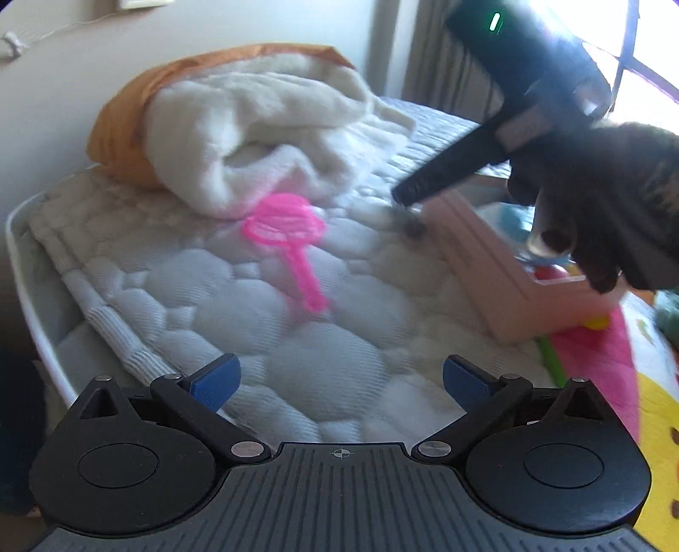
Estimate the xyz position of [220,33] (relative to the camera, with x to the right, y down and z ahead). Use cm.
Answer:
(-30.8, -63.0, 58.2)

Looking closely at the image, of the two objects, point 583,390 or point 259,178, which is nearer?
point 583,390

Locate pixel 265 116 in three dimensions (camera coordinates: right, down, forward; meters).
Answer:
(-0.081, -0.176, 0.304)

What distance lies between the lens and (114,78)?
0.432 meters

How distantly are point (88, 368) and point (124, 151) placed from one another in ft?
0.756

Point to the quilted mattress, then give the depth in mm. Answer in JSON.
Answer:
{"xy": [323, 365], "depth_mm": 202}

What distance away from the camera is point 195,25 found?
51.1 cm

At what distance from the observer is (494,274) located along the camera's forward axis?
238mm

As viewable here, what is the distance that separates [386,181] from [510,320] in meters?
0.299

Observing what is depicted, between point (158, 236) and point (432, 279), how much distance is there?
276mm

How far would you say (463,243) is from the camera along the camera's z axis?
28.2 centimetres

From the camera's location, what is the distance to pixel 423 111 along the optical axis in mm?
1108

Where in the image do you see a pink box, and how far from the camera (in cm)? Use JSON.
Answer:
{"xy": [522, 280], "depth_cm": 20.7}

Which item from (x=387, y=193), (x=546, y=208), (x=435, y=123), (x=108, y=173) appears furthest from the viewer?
(x=435, y=123)

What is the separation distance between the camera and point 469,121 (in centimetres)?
111.9

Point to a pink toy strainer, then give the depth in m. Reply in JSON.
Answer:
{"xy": [285, 235], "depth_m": 0.292}

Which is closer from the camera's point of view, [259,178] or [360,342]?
[360,342]

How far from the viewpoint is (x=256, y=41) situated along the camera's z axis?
69.8 centimetres

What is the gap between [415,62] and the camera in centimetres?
165.4

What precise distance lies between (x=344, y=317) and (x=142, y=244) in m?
0.212

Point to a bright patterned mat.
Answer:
(628,382)
